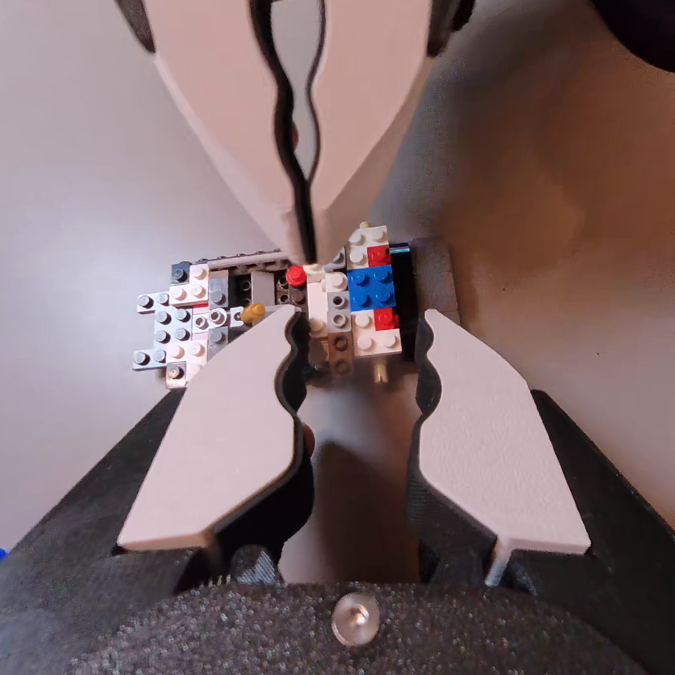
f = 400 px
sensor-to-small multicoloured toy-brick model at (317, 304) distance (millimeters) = 144
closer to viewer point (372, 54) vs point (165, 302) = point (372, 54)
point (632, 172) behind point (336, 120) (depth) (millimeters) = 64
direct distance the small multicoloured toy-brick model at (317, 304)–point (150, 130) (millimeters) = 143
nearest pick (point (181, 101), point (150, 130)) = point (181, 101)
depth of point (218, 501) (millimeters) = 67
